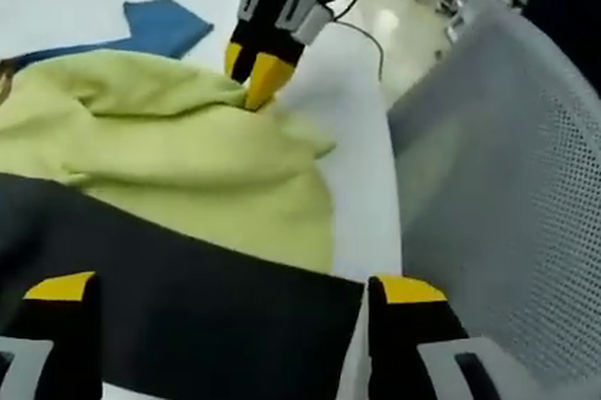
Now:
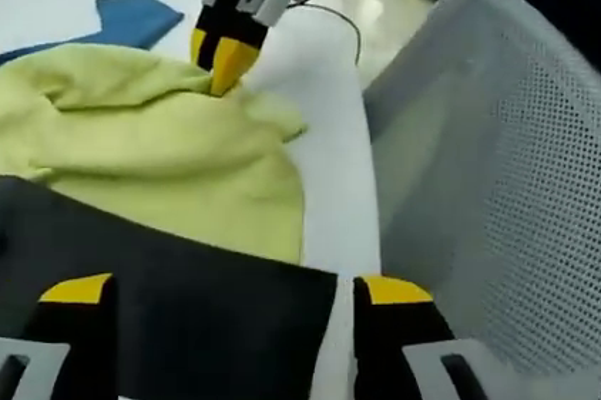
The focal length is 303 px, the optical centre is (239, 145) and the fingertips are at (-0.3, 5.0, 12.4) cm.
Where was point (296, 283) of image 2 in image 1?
[320, 289]
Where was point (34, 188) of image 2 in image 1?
[69, 193]
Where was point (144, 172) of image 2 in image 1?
[182, 183]
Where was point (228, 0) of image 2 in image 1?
[266, 16]
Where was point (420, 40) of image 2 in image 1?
[444, 66]
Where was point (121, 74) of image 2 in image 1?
[157, 83]
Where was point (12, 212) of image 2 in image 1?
[45, 216]
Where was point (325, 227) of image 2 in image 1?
[353, 242]
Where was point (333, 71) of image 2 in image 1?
[360, 91]
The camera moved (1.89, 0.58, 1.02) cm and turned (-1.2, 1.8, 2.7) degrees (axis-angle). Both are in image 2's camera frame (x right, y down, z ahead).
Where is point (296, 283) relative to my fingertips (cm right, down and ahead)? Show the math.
In image 1: (320, 289)
Lens distortion: too large to triangulate
Estimated depth ≈ 15.4 cm
Right of the camera ≈ 3.1 cm
Down from the camera ≈ 7.7 cm
Offset = (right, down, depth) − fingertips = (3.1, 7.7, 15.4) − (-0.3, 5.0, 12.4) = (3.4, 2.7, 3.0) cm
If I closed now, would that point be between the fingertips? no
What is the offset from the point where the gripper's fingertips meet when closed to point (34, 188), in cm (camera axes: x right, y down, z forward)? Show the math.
In image 1: (69, 193)
Lens distortion: too large to triangulate
Estimated depth ≈ 17.4 cm
Right of the camera ≈ -14.2 cm
Down from the camera ≈ 3.0 cm
Offset = (right, down, depth) − fingertips = (-14.2, 3.0, 17.4) − (-0.3, 5.0, 12.4) = (-13.9, -2.0, 5.0) cm
If I closed now, would that point be between the fingertips? no
